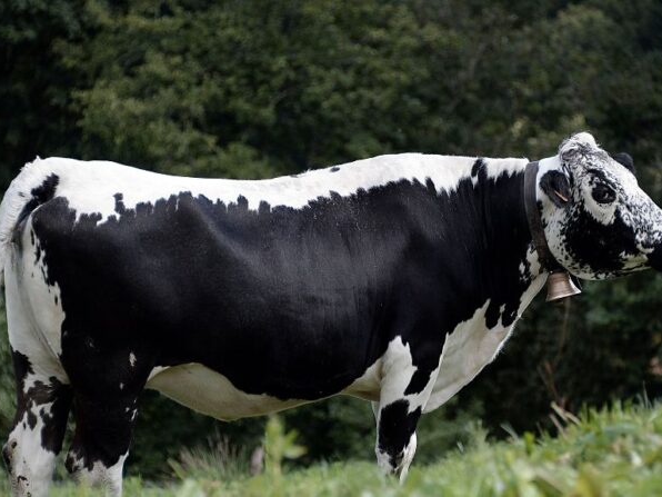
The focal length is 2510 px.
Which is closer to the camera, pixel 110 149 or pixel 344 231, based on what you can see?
pixel 344 231

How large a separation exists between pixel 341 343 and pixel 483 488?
19.0ft

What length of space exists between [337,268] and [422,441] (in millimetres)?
29519

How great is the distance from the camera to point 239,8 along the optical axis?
151 feet

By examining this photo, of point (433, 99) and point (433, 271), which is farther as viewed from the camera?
point (433, 99)

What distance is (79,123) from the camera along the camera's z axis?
40560mm

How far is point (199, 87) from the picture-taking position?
147 feet

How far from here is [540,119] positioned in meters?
49.4

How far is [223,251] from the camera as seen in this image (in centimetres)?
1202

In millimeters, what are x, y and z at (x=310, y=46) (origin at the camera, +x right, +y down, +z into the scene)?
(-384, -3781, 47000)

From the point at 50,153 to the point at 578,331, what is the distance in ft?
32.1

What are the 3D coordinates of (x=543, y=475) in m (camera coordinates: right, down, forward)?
(0.57, 0.61, 6.76)

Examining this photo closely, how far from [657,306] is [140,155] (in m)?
9.02

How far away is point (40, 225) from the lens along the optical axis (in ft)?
38.2

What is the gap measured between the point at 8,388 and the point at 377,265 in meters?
19.7

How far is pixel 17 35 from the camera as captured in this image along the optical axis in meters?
41.0

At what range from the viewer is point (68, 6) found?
140 ft

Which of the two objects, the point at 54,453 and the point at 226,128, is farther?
the point at 226,128

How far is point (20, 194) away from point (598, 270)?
11.9 ft

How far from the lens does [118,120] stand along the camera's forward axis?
1581 inches

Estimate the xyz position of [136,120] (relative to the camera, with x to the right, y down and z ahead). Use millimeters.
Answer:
(-3195, -2094, 41185)
